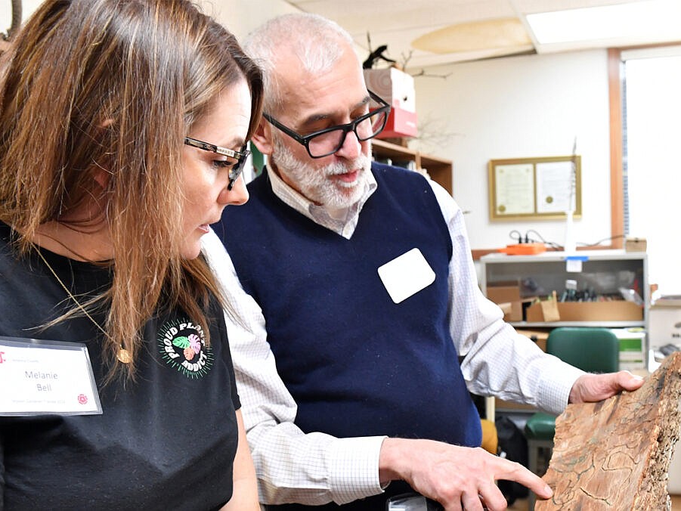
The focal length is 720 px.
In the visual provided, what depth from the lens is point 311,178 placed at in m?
1.51

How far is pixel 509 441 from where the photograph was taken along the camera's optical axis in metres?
4.03

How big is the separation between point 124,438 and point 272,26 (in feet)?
3.28

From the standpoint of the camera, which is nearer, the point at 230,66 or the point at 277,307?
the point at 230,66

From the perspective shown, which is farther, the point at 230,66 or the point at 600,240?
the point at 600,240

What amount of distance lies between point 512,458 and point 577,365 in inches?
26.8

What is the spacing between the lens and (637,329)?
4173 millimetres

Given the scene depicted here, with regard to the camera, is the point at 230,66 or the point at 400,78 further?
the point at 400,78

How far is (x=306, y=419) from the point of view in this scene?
1457 millimetres

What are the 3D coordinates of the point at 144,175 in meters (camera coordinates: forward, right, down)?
(0.87, -0.24, -0.10)

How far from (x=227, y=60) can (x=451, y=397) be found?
0.89 m

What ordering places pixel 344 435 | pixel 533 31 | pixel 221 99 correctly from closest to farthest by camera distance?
pixel 221 99 → pixel 344 435 → pixel 533 31

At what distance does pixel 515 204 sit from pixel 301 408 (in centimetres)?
458

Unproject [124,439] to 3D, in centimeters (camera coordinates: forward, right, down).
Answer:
(87, -26, 22)

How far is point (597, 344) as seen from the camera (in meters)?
3.76

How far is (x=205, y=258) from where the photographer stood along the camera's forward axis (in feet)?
3.94

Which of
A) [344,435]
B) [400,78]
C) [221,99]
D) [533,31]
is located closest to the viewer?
[221,99]

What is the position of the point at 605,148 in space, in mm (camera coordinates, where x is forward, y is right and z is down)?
(5552, 2051, -829)

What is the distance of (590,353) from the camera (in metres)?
3.77

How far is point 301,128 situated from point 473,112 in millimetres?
4585

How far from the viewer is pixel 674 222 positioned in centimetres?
545

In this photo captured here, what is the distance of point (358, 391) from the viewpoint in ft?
4.72

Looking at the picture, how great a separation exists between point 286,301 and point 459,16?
367 centimetres
